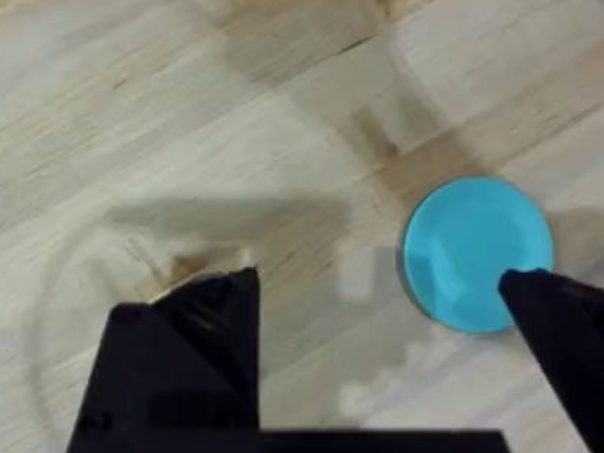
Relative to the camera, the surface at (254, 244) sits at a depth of 0.39 m.
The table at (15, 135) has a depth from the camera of 0.37 m.
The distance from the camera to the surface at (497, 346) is 0.41 m.
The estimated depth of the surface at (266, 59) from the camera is 0.40 m.
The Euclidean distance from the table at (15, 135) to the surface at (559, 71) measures 0.41 m.
